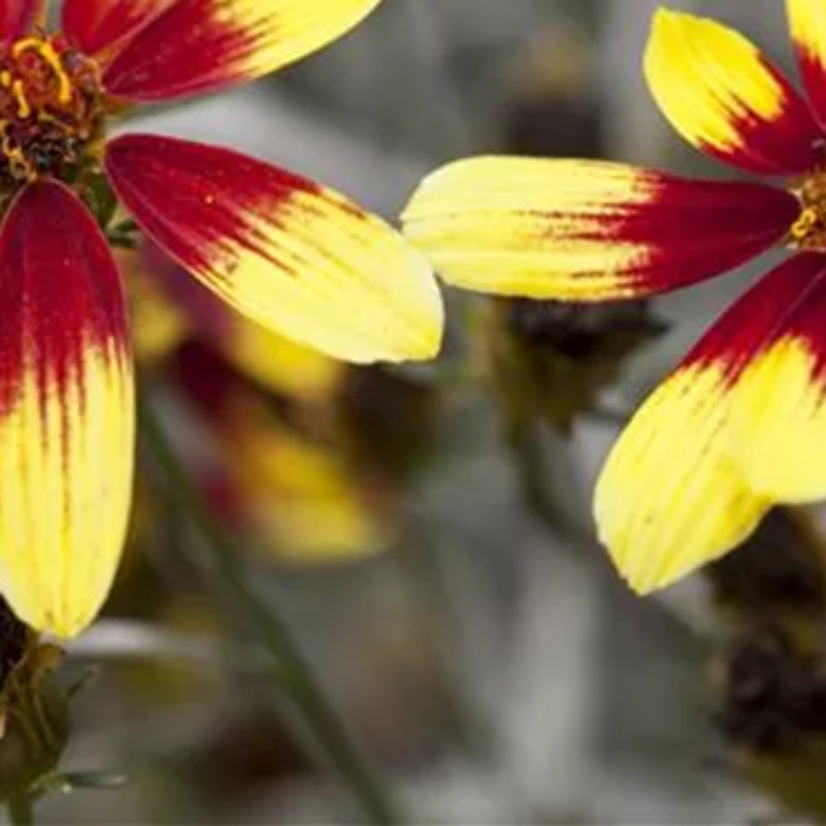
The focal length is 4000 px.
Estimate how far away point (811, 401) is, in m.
0.160
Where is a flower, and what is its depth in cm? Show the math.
Pixel: (283, 421)
Opposite edges: (123, 270), (399, 533)
Apparent span = √((399 − 123)² + (533 − 270)²) = 381 px
Real span ≈ 2.3 cm
Distance from the camera = focal length × real span ÷ apparent span = 4000 × 2.3 ÷ 381 = 24.1 cm
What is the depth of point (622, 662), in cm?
28.3
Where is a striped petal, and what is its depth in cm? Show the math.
Pixel: (54, 413)
Opposite edges: (54, 185), (59, 635)
Apparent span = √((59 − 54)² + (635 − 185)²) = 450 px
Real span ≈ 1.8 cm
Distance from the camera = focal length × real span ÷ apparent span = 4000 × 1.8 ÷ 450 = 16.0 cm
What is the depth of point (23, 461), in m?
0.163
